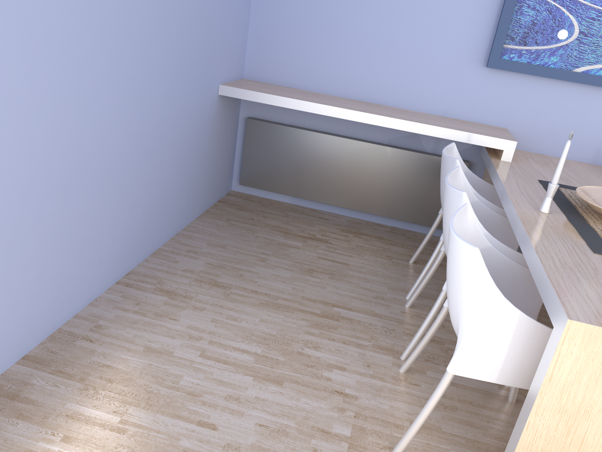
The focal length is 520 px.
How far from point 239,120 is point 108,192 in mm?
1696

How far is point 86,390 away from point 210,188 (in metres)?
1.90

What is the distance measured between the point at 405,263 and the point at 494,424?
1.36 m

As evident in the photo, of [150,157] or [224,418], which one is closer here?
[224,418]

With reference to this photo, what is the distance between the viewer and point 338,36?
346cm

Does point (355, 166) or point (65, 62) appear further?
point (355, 166)

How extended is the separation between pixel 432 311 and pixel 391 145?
166cm

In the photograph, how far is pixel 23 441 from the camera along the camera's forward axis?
1607mm

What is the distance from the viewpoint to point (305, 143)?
12.1 feet

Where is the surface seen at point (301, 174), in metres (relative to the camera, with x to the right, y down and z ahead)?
(0.01, -0.37, 3.76)

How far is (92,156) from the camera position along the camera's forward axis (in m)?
2.10

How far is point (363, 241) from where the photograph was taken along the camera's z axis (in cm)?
347

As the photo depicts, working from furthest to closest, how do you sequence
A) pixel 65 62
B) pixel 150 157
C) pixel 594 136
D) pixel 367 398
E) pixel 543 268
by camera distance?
1. pixel 594 136
2. pixel 150 157
3. pixel 367 398
4. pixel 65 62
5. pixel 543 268

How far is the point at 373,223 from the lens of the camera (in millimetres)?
3817

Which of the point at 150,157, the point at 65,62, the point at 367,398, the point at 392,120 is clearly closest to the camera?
the point at 65,62

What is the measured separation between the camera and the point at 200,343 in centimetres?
219

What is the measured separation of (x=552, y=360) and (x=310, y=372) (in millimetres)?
997

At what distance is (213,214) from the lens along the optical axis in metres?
3.51

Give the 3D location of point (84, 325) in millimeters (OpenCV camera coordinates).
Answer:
(-908, 418, 2184)

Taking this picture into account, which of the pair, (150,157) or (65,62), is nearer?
(65,62)

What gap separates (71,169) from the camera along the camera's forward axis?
78.2 inches

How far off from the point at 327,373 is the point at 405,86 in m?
2.11

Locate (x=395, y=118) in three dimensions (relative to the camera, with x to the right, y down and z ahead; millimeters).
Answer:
(565, -646, 3120)
